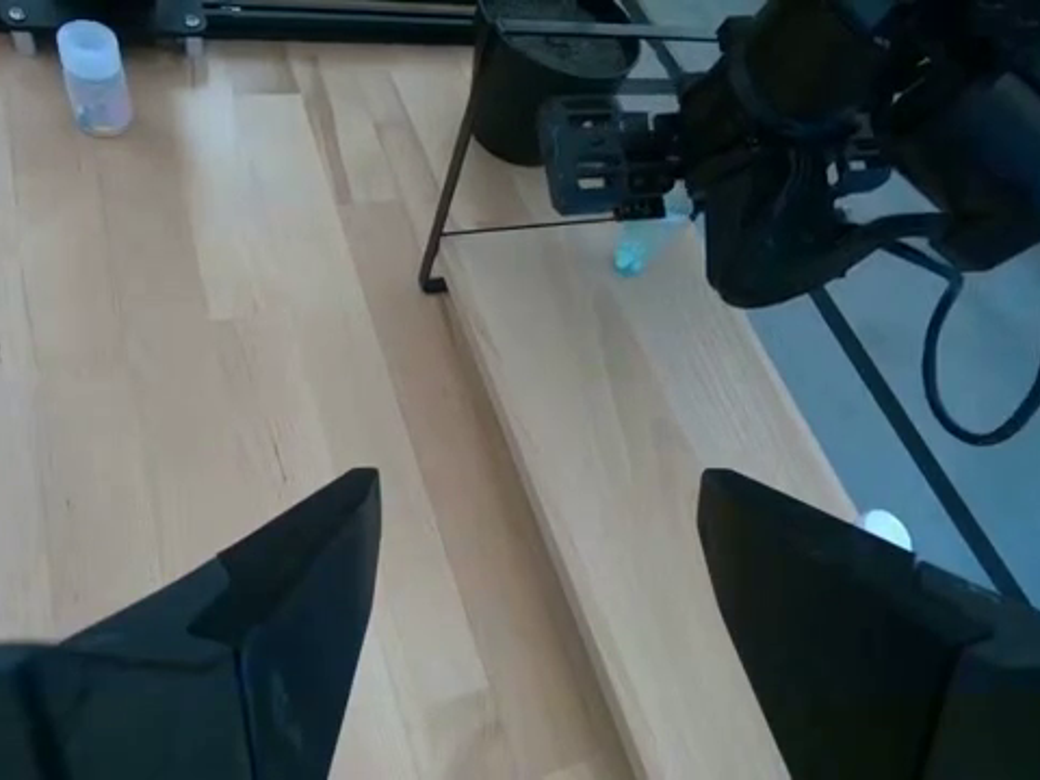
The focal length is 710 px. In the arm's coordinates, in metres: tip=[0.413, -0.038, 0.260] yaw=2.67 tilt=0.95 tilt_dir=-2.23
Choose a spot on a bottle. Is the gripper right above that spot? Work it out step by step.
Bottle: at (87, 42)
Where the gripper would land: (351, 725)
Error right in the picture ≈ -0.197 m
Error up in the picture ≈ 0.346 m
Picture right, in the arm's axes = (cos(yaw), sin(yaw)) = (cos(2.67), sin(2.67)) = (-0.891, 0.454)
Picture up, in the arm's axes = (-sin(yaw), cos(yaw)) = (-0.454, -0.891)
Move = error right * picture right + error up * picture up = -0.197 * (-0.891, 0.454) + 0.346 * (-0.454, -0.891) = (0.018, -0.398) m
Target = tip + move = (0.413, -0.038) + (0.018, -0.398) = (0.431, -0.436) m
Length of the move = sqrt(0.018^2 + (-0.398)^2) = 0.398 m
Lined up (within 0.02 m)? 0.398 >= 0.02, so no
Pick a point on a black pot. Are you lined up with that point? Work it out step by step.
Black pot: at (521, 79)
Where the gripper would land: (351, 725)
Error right in the picture ≈ 0.065 m
Error up in the picture ≈ 0.385 m
Picture right, in the arm's axes = (cos(yaw), sin(yaw)) = (cos(2.67), sin(2.67)) = (-0.891, 0.454)
Picture up, in the arm's axes = (-sin(yaw), cos(yaw)) = (-0.454, -0.891)
Move = error right * picture right + error up * picture up = 0.065 * (-0.891, 0.454) + 0.385 * (-0.454, -0.891) = (-0.233, -0.314) m
Target = tip + move = (0.413, -0.038) + (-0.233, -0.314) = (0.180, -0.352) m
Length of the move = sqrt((-0.233)^2 + (-0.314)^2) = 0.391 m
Lined up (within 0.02 m)? 0.391 >= 0.02, so no
